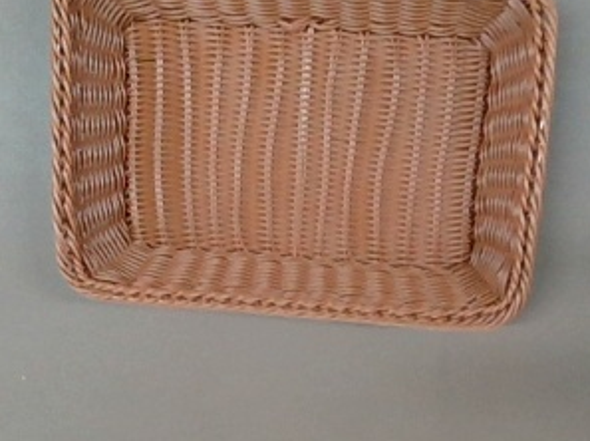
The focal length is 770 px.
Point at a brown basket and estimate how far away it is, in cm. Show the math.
Pixel: (293, 134)
Edges: (55, 117), (542, 154)
Apparent span = sqrt((542 - 55)^2 + (154 - 117)^2) = 488 px
Actual span: about 34.3 cm
Distance from the camera = focal length * actual span / apparent span = 770 * 34.3 / 488 = 54.1 cm
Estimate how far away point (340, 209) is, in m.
0.607
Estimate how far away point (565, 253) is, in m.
0.612
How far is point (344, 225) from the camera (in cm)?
61.0
